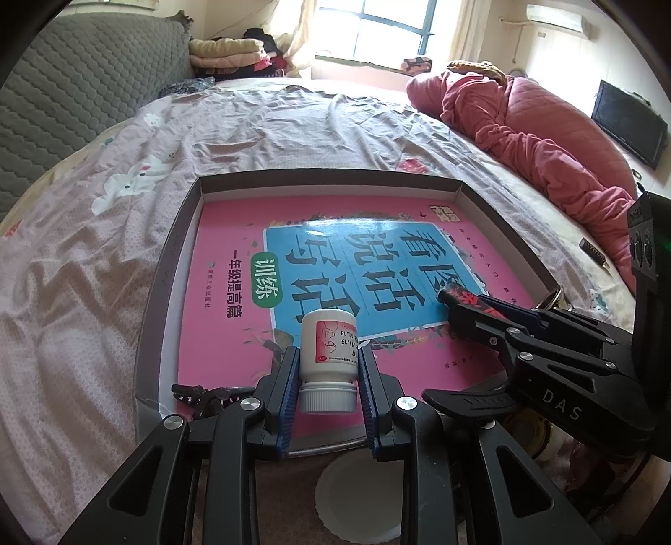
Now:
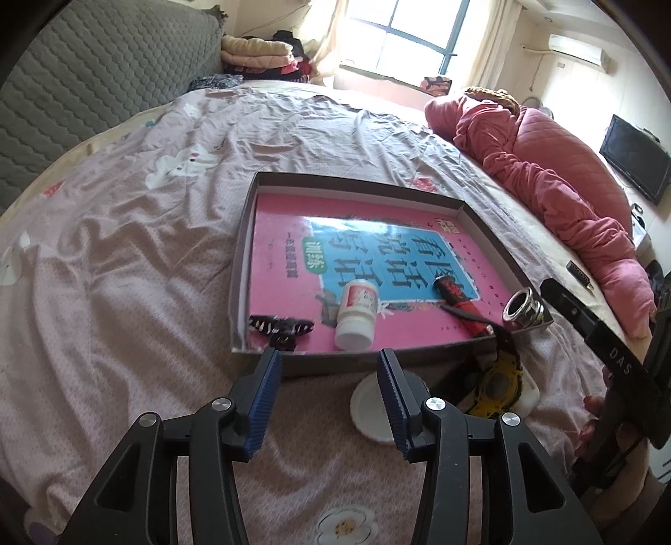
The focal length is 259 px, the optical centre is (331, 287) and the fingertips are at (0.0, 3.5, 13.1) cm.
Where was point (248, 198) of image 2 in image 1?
[179, 214]
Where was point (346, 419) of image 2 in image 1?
[311, 510]
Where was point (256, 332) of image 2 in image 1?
[181, 403]
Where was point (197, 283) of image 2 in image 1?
[127, 334]
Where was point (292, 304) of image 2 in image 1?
[231, 360]
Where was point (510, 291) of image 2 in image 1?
[531, 293]
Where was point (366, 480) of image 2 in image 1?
out of view
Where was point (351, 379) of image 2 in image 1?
[314, 463]
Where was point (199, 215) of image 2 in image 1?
[135, 243]
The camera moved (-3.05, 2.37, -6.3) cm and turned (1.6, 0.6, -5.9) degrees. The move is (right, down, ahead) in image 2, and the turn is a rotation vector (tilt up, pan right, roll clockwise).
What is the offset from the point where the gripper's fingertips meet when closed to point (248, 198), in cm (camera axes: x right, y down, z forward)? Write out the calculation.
Same point in image 1: (179, 214)
Lens distortion: too large to triangulate
Depth by eye ≈ 22.7 cm
Right of the camera ≈ -7.9 cm
Down from the camera ≈ -8.5 cm
Offset = (right, down, depth) - fingertips = (-7.9, -8.5, 22.7) - (0.0, 3.5, 13.1) = (-7.9, -12.0, 9.6) cm
Would closing now pinch that exact spot? no
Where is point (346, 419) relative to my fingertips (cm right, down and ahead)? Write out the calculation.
Same point in image 1: (311, 510)
Lens distortion: too large to triangulate
Depth by eye ≈ 14.6 cm
Right of the camera ≈ 1.0 cm
Down from the camera ≈ 8.2 cm
Offset = (right, down, depth) - fingertips = (1.0, 8.2, 14.6) - (0.0, 3.5, 13.1) = (1.0, 4.7, 1.5) cm
Would closing now pinch that exact spot? no
